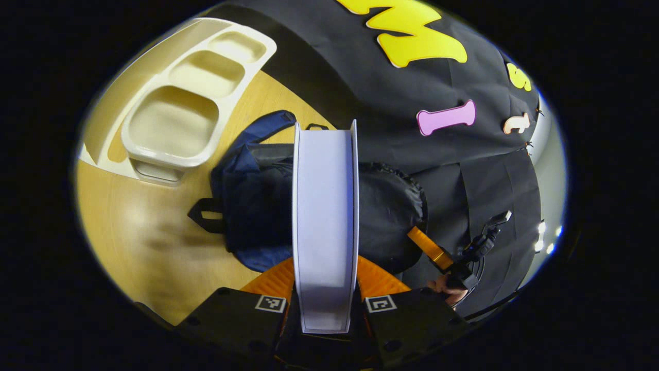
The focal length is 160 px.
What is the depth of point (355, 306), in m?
0.068
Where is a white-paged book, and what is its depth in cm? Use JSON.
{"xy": [326, 178], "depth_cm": 9.5}
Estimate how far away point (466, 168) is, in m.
0.695
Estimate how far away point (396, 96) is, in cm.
41.9
